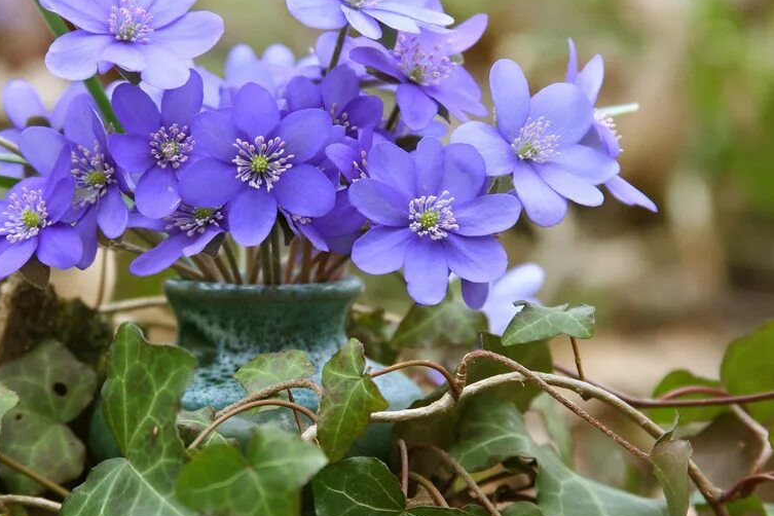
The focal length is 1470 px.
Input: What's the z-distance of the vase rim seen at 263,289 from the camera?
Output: around 9.7 inches
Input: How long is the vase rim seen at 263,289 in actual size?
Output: around 1.3 inches
